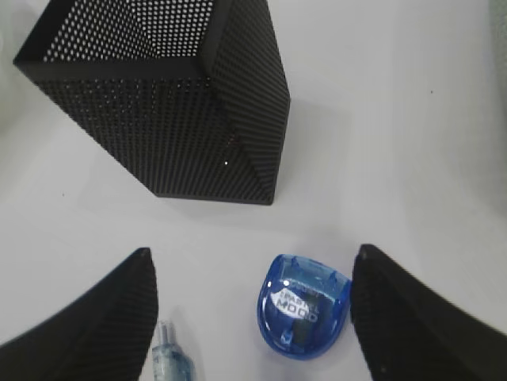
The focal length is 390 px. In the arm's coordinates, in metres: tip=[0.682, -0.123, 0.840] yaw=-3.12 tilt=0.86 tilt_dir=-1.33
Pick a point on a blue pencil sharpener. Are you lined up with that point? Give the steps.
Blue pencil sharpener: at (305, 317)
Where the gripper would land if it went straight down: (281, 282)
Error right in the image ≈ 0.010 m
Error up in the image ≈ -0.014 m
Image right, in the arm's axes = (cos(yaw), sin(yaw)) = (cos(-3.12), sin(-3.12)) = (-1.000, -0.022)
Image up, in the arm's axes = (-sin(yaw), cos(yaw)) = (0.022, -1.000)
Move = error right * image right + error up * image up = 0.010 * (-1.000, -0.022) + (-0.014) * (0.022, -1.000) = (-0.010, 0.014) m
Goal = tip + move = (0.682, -0.123) + (-0.010, 0.014) = (0.672, -0.109) m
Distance to move = sqrt((-0.010)^2 + 0.014^2) = 0.017 m
Lined up (within 0.02 m)? 0.017 < 0.02, so yes
